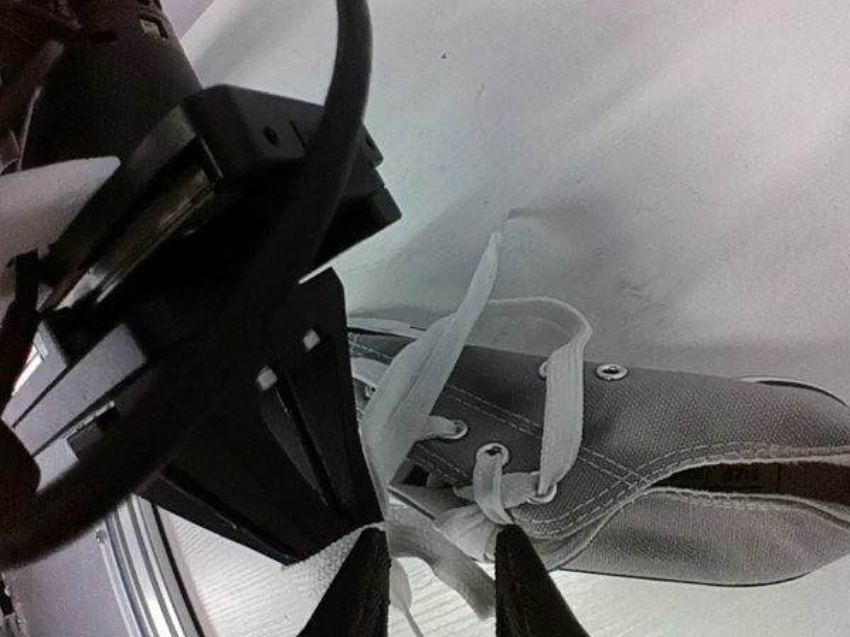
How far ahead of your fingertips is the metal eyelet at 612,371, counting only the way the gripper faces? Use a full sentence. Ignoring sideways offset, the metal eyelet at 612,371 is ahead of the fingertips along the tool axis by 4.8cm.
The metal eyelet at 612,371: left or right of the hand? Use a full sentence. From the hand's current position, the metal eyelet at 612,371 is to the right.
